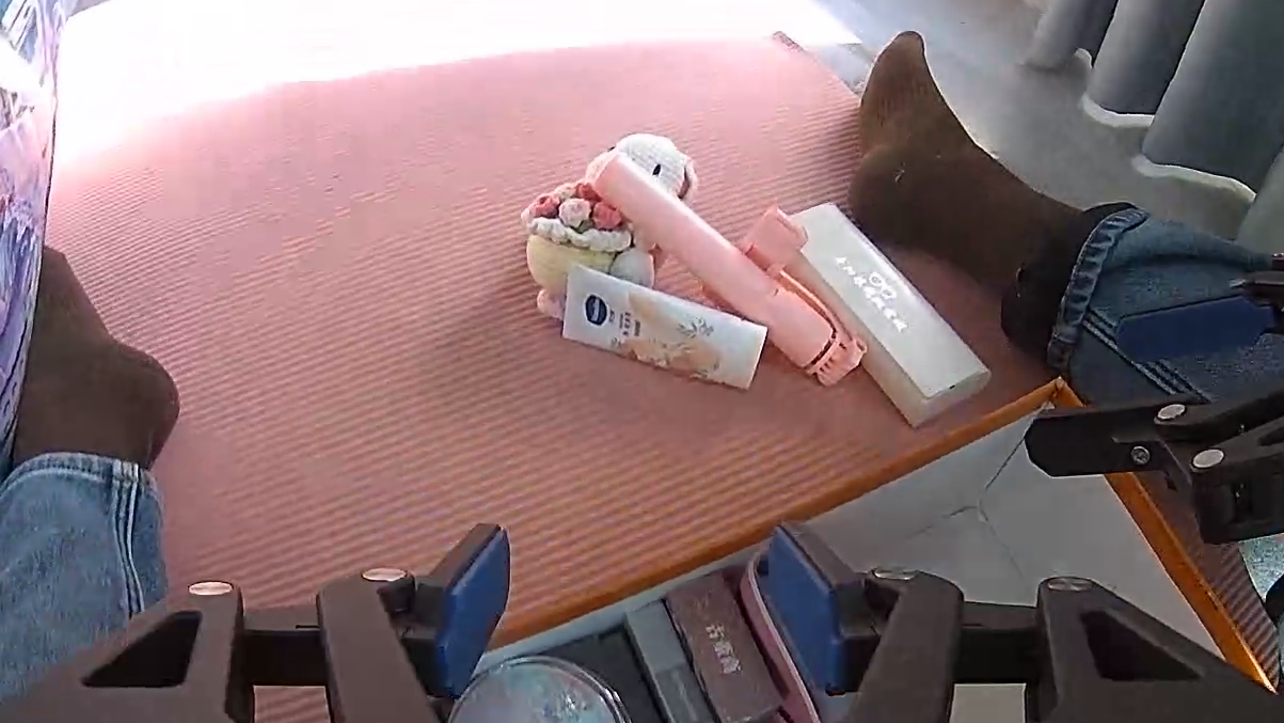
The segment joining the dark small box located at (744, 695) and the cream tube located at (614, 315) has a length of 0.21 m.
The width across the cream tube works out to 0.04 m.
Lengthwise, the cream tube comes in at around 0.10 m.
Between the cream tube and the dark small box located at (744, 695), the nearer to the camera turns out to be the dark small box.
